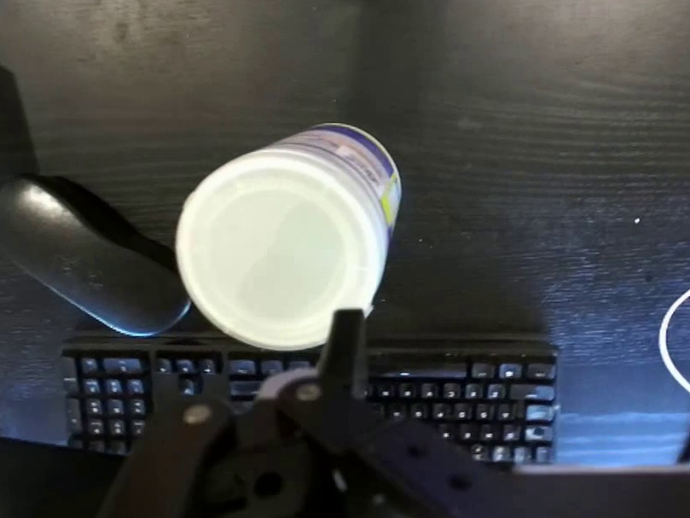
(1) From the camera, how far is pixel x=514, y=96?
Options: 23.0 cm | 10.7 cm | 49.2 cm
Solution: 49.2 cm
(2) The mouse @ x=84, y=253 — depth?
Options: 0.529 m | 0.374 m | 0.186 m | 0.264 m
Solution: 0.529 m
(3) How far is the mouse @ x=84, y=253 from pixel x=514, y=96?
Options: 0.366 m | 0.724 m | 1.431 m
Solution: 0.366 m
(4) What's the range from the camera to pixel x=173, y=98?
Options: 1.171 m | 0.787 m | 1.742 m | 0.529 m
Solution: 0.529 m
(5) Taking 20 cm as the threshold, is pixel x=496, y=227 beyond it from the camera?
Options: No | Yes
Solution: Yes
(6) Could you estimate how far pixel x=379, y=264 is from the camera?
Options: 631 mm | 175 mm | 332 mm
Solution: 332 mm
